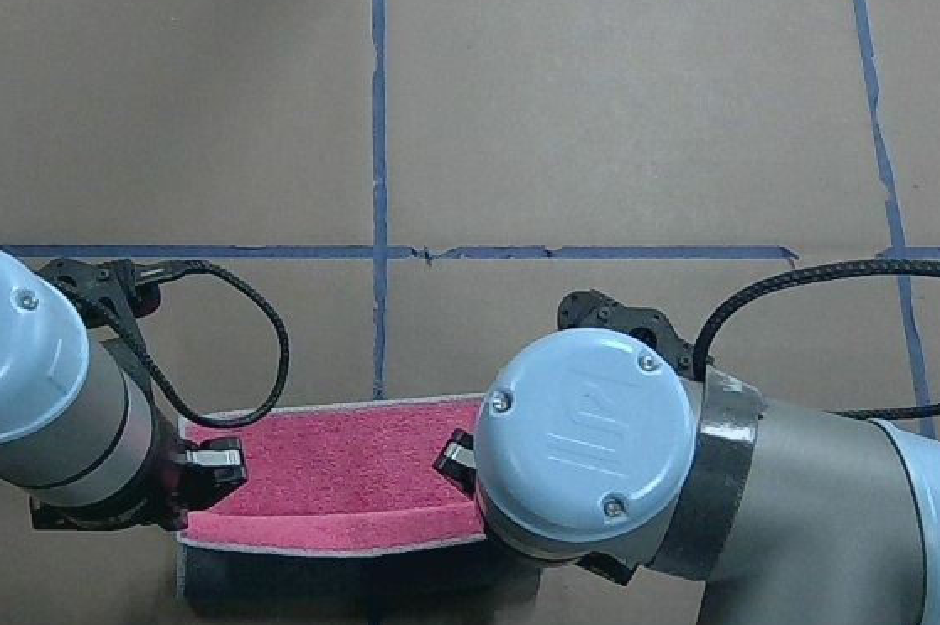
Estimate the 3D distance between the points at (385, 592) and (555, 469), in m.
0.404
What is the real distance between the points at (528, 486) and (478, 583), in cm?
39.9
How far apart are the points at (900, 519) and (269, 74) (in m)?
0.673
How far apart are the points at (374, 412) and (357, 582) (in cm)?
12.9
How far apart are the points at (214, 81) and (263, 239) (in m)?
0.150
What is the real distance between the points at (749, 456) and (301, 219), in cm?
53.7
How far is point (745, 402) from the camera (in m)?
0.449
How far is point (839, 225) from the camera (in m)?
0.905
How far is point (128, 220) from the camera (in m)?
0.903
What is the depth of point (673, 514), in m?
0.433
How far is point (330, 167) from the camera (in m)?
0.927
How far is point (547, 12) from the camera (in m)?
0.977
